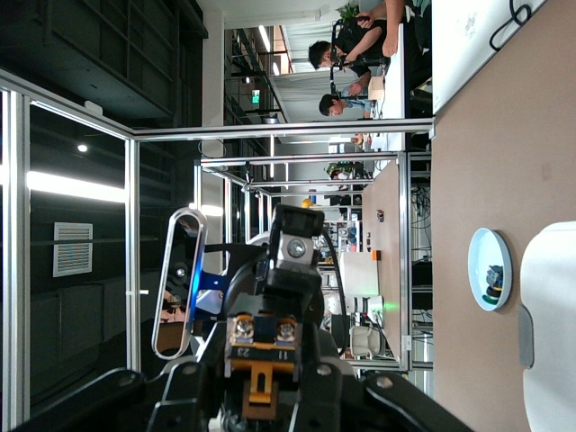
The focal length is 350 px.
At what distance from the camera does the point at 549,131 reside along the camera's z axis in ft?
1.879

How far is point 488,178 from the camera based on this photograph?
80.5 centimetres

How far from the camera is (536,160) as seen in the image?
608mm

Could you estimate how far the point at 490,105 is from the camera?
2.580ft

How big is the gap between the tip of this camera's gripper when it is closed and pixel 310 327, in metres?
0.027

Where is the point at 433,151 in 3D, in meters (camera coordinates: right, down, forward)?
(0.513, -0.236, 1.245)

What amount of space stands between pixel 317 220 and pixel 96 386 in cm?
10.7

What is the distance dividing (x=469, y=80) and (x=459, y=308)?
2.072 feet

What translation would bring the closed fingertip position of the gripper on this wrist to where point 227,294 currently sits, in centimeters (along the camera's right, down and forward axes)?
(-4.4, 0.7, 13.8)

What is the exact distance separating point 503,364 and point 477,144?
512 mm

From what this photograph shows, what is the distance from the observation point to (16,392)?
0.854 metres

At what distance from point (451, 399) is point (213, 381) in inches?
47.25

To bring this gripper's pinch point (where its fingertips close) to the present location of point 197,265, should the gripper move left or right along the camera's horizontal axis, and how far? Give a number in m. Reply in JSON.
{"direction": "left", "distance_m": 0.066}

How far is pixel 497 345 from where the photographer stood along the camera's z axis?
30.18 inches

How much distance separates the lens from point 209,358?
0.416 ft

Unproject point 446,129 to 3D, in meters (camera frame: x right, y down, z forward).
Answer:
(0.495, -0.279, 1.096)

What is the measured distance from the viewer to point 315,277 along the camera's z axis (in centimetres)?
15.7

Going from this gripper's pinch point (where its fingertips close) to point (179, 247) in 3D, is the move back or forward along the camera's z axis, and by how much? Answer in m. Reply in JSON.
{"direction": "forward", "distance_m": 0.122}

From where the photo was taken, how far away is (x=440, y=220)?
116.9cm

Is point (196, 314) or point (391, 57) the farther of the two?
point (391, 57)

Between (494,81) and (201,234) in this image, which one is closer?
(201,234)

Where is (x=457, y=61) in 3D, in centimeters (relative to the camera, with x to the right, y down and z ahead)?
(47.9, -44.6, 98.8)

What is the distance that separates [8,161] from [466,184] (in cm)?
117.5

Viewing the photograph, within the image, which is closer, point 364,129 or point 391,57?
point 364,129

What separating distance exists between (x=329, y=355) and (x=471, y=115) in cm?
94.3

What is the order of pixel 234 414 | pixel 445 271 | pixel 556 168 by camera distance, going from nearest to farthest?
pixel 234 414 < pixel 556 168 < pixel 445 271

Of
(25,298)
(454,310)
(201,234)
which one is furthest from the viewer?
(454,310)
